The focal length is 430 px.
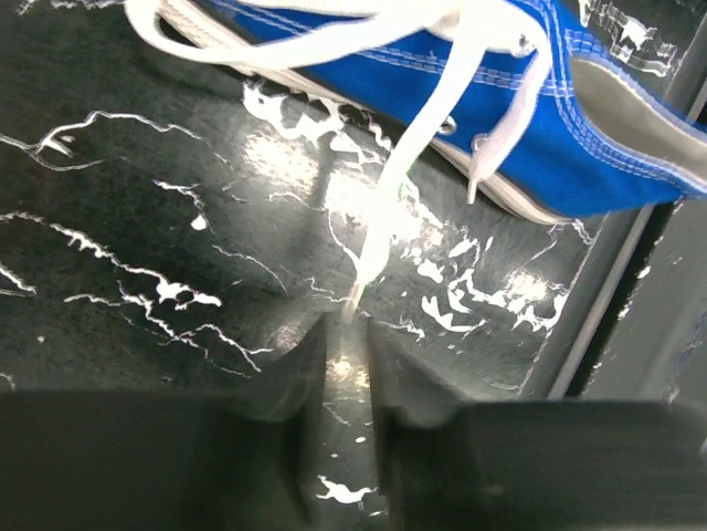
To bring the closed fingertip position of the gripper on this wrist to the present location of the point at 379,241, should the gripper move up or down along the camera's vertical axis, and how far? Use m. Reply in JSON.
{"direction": "up", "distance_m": 0.032}

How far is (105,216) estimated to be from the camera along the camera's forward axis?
16.8 cm

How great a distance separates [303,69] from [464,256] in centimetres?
12.0

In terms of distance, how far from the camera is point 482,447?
4.2 cm

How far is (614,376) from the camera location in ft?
0.875

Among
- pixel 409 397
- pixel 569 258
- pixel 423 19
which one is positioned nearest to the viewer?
pixel 409 397

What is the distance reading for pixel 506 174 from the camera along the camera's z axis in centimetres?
18.2

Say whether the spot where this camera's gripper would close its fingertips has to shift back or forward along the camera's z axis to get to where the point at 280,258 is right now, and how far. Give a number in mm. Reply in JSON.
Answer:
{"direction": "forward", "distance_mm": 43}

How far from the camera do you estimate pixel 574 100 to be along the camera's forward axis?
148 millimetres

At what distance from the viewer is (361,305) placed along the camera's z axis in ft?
0.684

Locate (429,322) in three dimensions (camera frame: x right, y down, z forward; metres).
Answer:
(0.038, 0.027, 0.222)

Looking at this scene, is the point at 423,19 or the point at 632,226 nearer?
the point at 423,19

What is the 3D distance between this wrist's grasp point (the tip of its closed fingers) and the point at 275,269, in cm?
5.8

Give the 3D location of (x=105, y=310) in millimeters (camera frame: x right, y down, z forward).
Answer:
(-102, 17, 174)

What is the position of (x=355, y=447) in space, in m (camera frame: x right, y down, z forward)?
(0.000, 0.091, 0.221)

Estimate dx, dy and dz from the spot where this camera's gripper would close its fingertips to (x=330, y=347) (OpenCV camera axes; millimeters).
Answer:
(-10, 18, 58)

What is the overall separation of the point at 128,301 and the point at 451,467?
16.4 cm

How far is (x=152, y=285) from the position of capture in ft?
0.584

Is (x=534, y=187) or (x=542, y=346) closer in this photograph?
(x=534, y=187)

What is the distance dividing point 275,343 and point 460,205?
0.368 feet

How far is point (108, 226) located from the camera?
16.9 cm

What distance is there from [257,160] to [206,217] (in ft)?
0.106

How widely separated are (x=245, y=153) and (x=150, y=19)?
56 mm

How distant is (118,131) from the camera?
0.540 ft

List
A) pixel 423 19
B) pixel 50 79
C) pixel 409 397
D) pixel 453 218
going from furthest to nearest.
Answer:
pixel 453 218
pixel 50 79
pixel 423 19
pixel 409 397

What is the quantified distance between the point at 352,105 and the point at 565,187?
9.6 cm

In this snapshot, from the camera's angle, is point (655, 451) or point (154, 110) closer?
point (655, 451)
